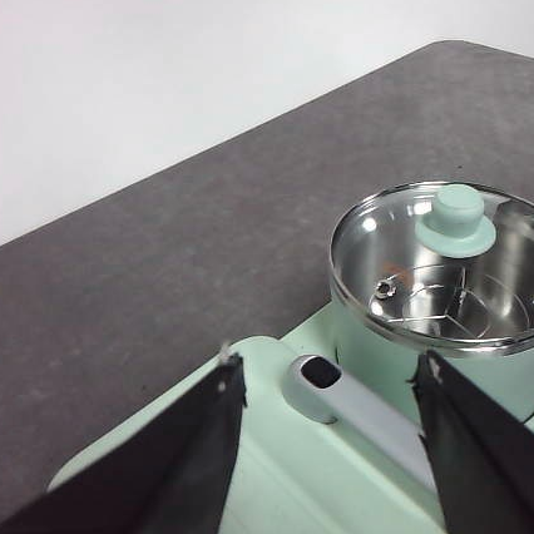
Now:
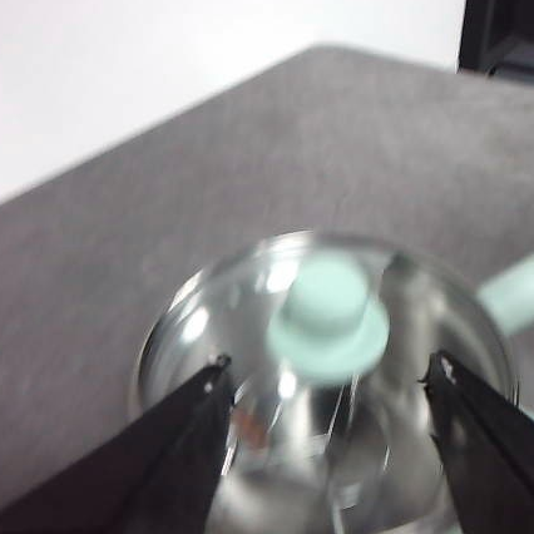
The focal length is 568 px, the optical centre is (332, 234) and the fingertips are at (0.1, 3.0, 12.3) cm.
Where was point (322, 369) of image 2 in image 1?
[451, 252]
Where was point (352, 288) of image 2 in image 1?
[475, 203]
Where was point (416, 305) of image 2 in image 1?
[515, 236]
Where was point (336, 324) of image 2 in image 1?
[462, 224]
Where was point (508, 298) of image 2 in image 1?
out of view
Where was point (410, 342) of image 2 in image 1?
[508, 262]
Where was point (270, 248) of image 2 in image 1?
[413, 188]
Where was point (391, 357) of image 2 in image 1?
[490, 275]
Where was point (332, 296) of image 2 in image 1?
[461, 206]
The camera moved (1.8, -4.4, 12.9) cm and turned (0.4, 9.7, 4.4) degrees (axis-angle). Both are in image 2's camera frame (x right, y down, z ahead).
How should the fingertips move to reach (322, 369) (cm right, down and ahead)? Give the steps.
In image 1: (451, 252)
Lens distortion: small
With the camera's turn undone = (451, 252) rotated by (-0.4, -9.7, -4.4) degrees = (354, 250)
Parallax in y = 250 − 369 = -119 px
Pixels from centre = 250 − 234 = 16 px
Depth = (focal length × move down − pixels from centre × move ahead) ÷ parallax = (568 × (-4.4) − 16 × 12.9) ÷ (-119) = (-2499.2 − 206.4) ÷ (-119) = -2705.6 ÷ (-119) = 22.7 cm
Right of the camera = (x − centre x) × depth ÷ focal length = (322 − 332) × 22.7 ÷ 568 = -0.4 cm
Down from the camera = (y − centre y) × depth ÷ focal length = (369 − 234) × 22.7 ÷ 568 = 5.4 cm
Offset = (right, down, depth) − fingertips = (-0.4, 5.4, 22.7) − (0.1, 3.0, 12.3) = (-0.5, 2.4, 10.4) cm
Is that point where the fingertips would close? no
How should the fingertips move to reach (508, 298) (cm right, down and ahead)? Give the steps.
In image 1: out of view, so can't triangulate
Estimated depth ≈ 32.0 cm
Right of the camera = (x − centre x) × depth ÷ focal length = (508 − 332) × 32.0 ÷ 568 = 9.9 cm
Down from the camera = (y − centre y) × depth ÷ focal length = (298 − 234) × 32.0 ÷ 568 = 3.6 cm
Offset = (right, down, depth) − fingertips = (9.9, 3.6, 32.0) − (0.1, 3.0, 12.3) = (9.8, 0.6, 19.7) cm
Is that point where the fingertips would close? no
